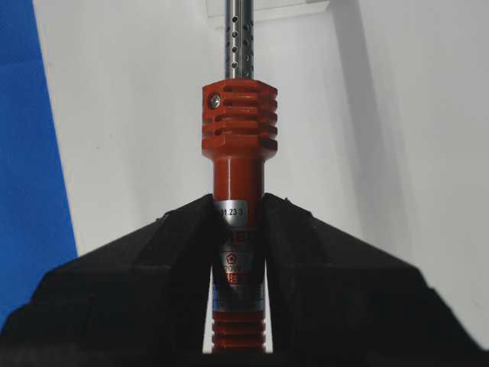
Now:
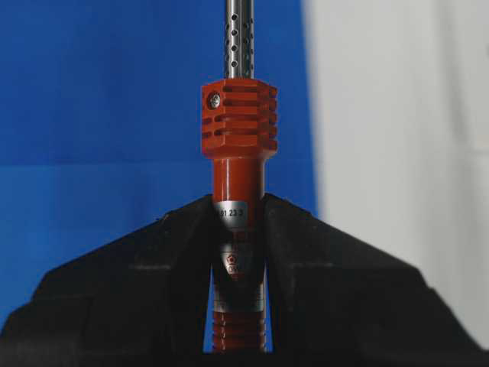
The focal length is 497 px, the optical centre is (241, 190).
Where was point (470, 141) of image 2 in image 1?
[218, 39]
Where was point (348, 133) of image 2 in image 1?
[84, 45]
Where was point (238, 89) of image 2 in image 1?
moved
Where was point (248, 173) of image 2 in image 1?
moved
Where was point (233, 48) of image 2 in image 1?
moved
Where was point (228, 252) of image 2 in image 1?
moved
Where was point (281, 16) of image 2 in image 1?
out of view
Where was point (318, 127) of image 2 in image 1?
[49, 42]
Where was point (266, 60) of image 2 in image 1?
out of view
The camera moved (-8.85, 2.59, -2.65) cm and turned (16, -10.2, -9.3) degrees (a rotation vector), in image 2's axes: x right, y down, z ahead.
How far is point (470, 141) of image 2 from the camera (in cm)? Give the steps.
In image 1: (218, 39)
Lens distortion: small
With the camera's turn undone = (218, 39) rotated by (-16, 10.2, 9.3) degrees = (319, 187)
Parallax in x = 319 - 470 = -151 px
Pixels from centre = 319 - 241 = 78 px
Depth = (focal length * move right - pixels from centre * move ahead) / parallax = (497 * (-8.85) - 78 * (-2.65)) / (-151) = (-4398.45 - (-206.7)) / (-151) = -4191.75 / (-151) = 27.8 cm
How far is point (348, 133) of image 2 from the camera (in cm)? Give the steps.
In image 1: (84, 45)
Lens distortion: small
With the camera's turn undone = (84, 45) rotated by (-16, 10.2, 9.3) degrees = (194, 175)
Parallax in x = 194 - 348 = -154 px
Pixels from centre = 194 - 241 = -47 px
Depth = (focal length * move right - pixels from centre * move ahead) / parallax = (497 * (-8.85) - (-47) * (-2.65)) / (-154) = (-4398.45 - 124.55) / (-154) = -4523 / (-154) = 29.4 cm
